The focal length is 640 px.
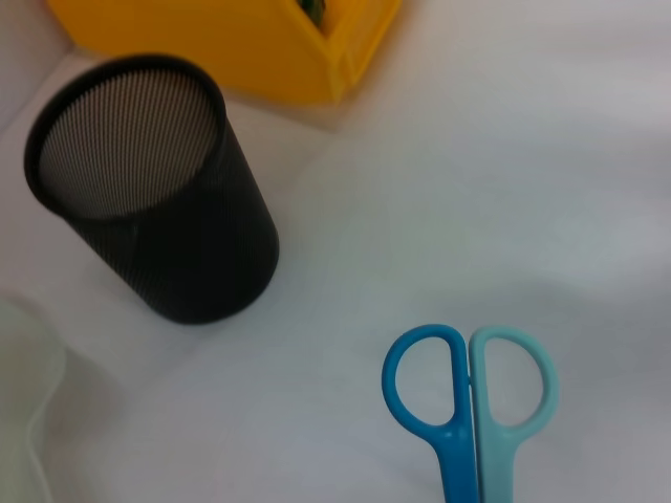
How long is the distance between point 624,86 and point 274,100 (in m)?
0.192

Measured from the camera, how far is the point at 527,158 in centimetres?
33.3

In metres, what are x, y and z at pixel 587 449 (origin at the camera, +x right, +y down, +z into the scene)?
(0.106, 0.080, 0.263)

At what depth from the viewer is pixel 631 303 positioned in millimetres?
289

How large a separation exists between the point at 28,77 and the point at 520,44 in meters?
0.302

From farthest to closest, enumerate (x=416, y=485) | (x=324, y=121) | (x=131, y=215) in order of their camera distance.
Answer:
1. (x=324, y=121)
2. (x=416, y=485)
3. (x=131, y=215)

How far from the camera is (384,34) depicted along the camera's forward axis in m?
0.390

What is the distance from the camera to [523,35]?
0.372m

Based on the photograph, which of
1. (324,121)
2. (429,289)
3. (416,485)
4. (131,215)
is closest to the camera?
(131,215)

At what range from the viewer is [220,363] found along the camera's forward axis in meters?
0.307

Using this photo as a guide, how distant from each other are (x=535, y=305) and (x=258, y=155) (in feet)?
0.559

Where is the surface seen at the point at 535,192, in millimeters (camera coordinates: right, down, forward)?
(104, -31, 323)

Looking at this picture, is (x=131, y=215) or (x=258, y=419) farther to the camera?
(x=258, y=419)

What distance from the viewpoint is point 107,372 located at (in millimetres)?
315

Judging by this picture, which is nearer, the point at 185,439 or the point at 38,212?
the point at 185,439

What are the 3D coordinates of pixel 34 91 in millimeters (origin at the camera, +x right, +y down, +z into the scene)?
(-189, -105, 414)

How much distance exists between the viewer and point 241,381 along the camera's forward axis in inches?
11.84

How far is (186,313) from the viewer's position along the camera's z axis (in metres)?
0.309

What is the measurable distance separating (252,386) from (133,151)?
0.120 meters

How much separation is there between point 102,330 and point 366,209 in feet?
0.488

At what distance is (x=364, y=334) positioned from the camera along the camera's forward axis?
0.302 meters

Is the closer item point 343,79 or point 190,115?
point 190,115

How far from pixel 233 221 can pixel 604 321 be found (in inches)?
6.69
